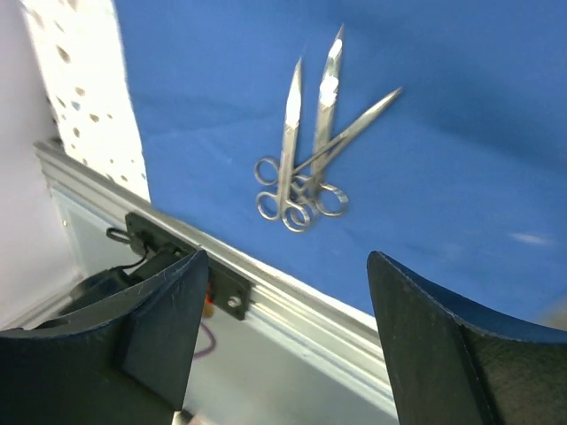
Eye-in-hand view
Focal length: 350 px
the royal-blue cloth at (454, 181) left/right of gripper: right
sideways alignment to the small scissors at (286, 205) (millimeters; count left as positive): 2
fingertip approach distance the royal-blue cloth at (454, 181) (millimeters): 74
depth reading for the small scissors at (286, 205) (millimeters): 298
